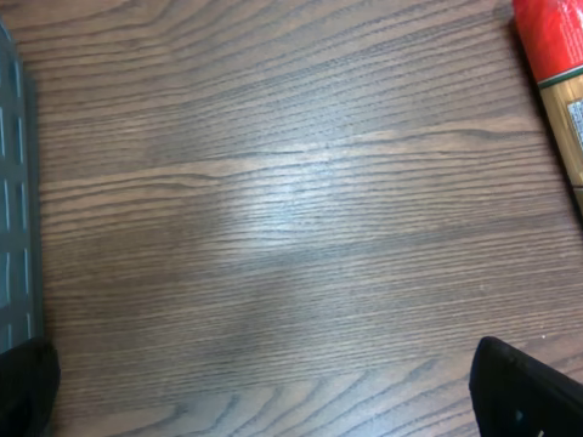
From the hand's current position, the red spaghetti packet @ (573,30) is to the right.
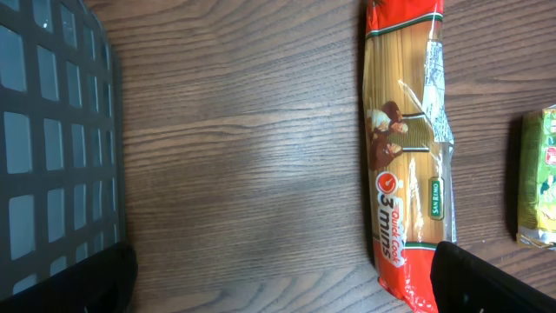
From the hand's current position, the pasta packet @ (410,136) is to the right.
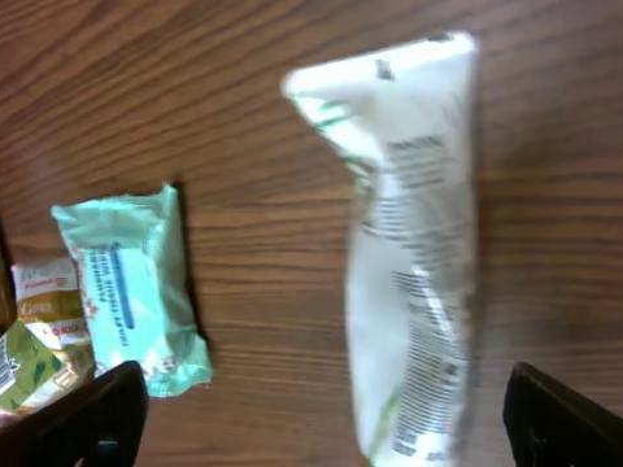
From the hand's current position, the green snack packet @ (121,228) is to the left.
